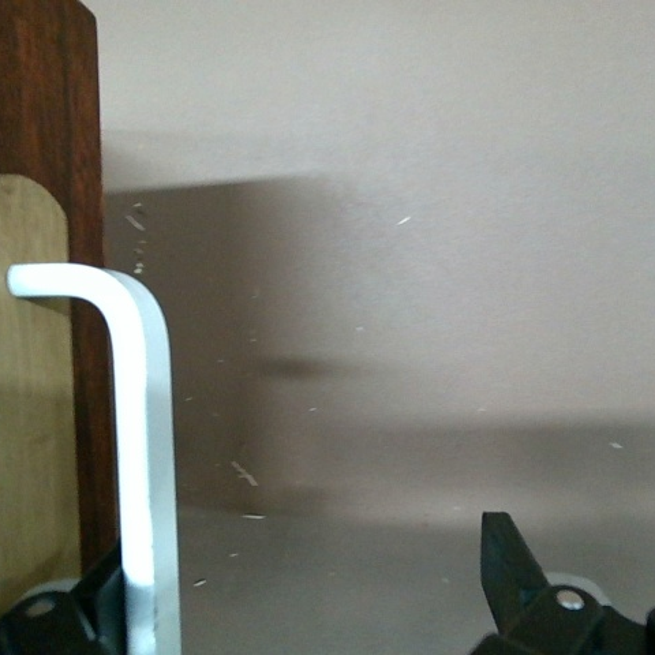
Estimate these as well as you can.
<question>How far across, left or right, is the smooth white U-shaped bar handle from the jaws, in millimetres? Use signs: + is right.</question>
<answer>-38</answer>
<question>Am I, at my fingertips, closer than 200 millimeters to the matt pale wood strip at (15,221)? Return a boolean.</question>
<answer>true</answer>
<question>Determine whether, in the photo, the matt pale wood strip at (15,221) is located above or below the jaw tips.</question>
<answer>above</answer>
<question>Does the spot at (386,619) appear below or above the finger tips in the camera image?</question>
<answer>below</answer>
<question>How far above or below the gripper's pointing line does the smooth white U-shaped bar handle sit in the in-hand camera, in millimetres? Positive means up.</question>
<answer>+71</answer>
